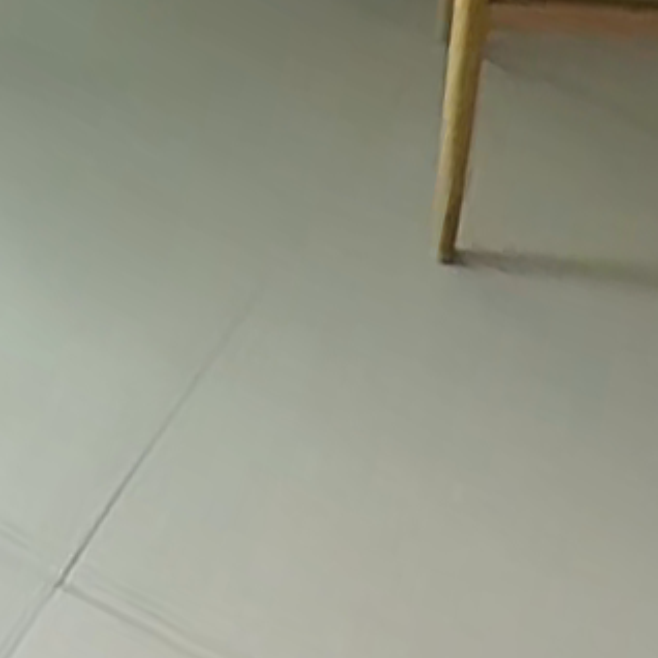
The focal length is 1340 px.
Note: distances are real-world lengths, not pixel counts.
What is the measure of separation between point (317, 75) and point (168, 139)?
253 mm

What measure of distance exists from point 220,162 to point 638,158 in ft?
2.066

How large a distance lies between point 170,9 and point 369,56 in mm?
266

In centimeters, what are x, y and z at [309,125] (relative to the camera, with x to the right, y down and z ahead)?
(-2.7, -28.1, 184.3)

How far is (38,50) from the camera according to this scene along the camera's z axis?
1811 millimetres

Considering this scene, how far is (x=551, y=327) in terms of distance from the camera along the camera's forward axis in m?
1.516

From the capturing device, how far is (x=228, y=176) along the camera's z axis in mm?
1937

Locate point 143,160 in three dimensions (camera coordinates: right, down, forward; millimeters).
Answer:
(-264, -241, 1919)

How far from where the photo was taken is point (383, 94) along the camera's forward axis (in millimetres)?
1801

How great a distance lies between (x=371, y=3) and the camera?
1.692 meters

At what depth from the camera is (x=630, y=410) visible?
1.473 meters

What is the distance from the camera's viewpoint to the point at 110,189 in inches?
77.09

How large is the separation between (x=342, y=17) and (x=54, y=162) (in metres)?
0.501

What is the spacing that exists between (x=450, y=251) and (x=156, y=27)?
60.2 cm

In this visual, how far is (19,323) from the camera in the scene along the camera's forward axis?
2.089 meters

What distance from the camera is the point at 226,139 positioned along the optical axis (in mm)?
1892

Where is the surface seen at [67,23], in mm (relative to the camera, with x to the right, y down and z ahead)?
(-347, -404, 1777)

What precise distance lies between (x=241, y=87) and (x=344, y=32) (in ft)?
0.605
